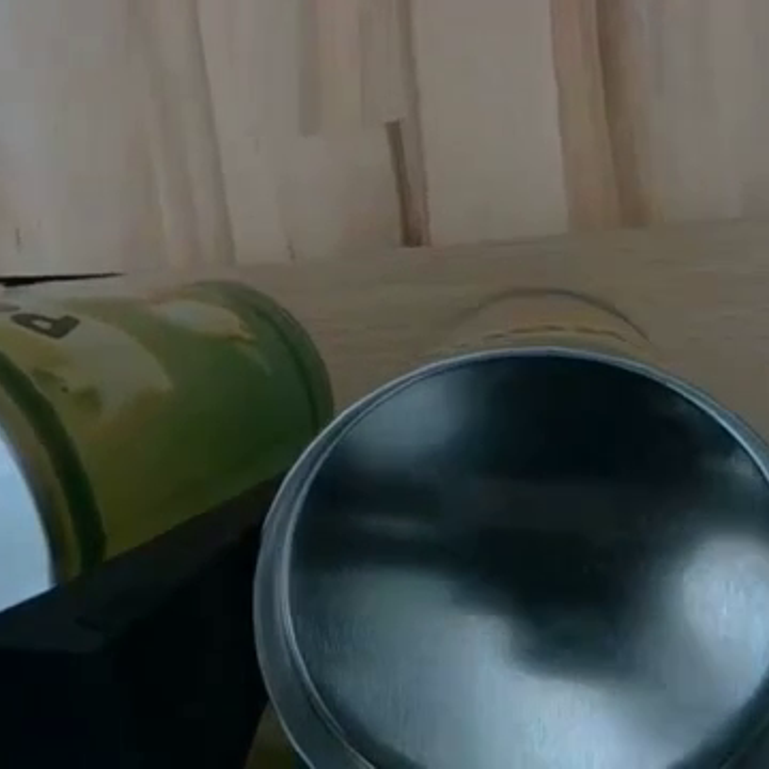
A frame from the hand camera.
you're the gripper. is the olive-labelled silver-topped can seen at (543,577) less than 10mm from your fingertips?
no

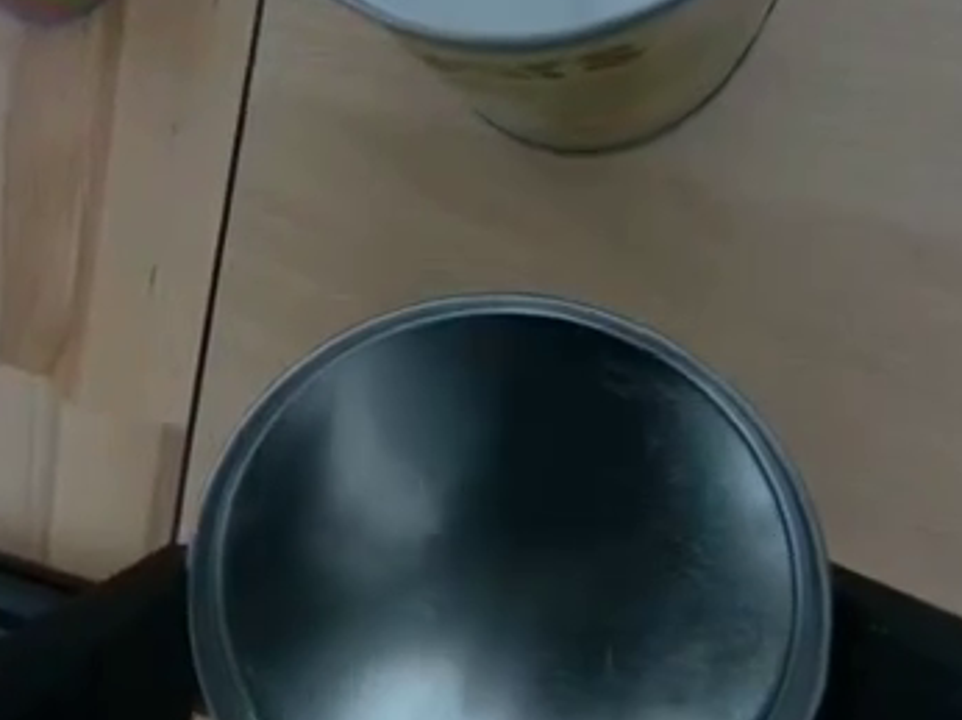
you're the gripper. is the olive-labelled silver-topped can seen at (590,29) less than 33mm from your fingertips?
no

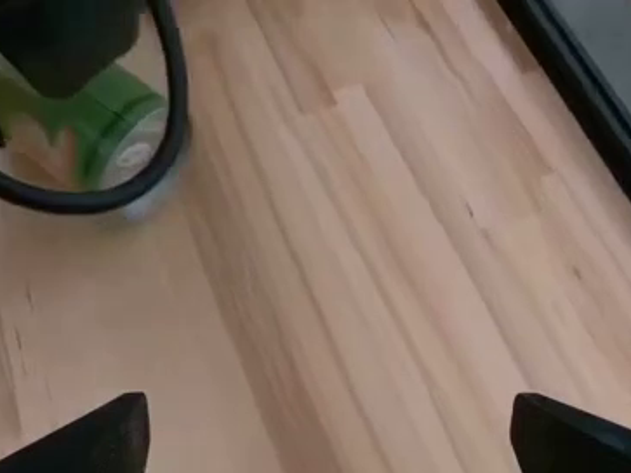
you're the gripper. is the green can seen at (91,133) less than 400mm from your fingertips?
yes

